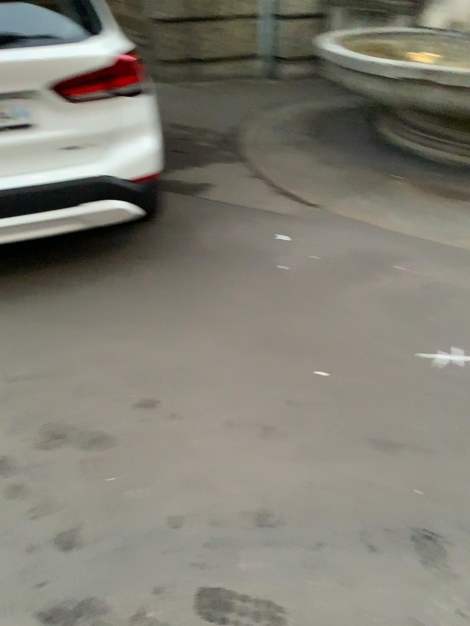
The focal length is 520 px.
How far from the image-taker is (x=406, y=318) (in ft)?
7.76

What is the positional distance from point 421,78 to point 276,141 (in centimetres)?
162

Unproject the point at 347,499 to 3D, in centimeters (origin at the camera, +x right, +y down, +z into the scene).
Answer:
(34, 58, 156)

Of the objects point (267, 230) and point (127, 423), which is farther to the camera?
point (267, 230)

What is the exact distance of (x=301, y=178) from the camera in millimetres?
3943

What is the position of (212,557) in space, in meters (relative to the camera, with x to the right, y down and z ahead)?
(-0.06, 0.68, 1.40)

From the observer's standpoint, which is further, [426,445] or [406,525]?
[426,445]

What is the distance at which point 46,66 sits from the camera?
7.23 ft

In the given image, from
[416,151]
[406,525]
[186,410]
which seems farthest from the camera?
[416,151]

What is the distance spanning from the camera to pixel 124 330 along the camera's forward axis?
2.32 metres

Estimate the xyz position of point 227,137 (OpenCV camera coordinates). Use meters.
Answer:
(-0.06, -1.63, 4.97)

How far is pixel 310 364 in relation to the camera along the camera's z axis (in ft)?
6.90

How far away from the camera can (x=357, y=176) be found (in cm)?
395

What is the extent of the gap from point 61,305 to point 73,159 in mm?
705

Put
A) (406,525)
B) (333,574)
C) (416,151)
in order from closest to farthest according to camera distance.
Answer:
(333,574) < (406,525) < (416,151)

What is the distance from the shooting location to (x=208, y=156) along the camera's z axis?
448 centimetres

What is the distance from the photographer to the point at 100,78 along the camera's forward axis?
7.82 feet

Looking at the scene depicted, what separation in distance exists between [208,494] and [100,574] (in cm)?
37

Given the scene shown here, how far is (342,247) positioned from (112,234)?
4.60ft

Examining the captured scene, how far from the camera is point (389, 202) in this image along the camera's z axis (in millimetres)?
3504

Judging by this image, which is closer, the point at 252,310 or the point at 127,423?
the point at 127,423

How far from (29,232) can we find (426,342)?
1.88 meters

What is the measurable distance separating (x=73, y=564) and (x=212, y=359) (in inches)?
37.3
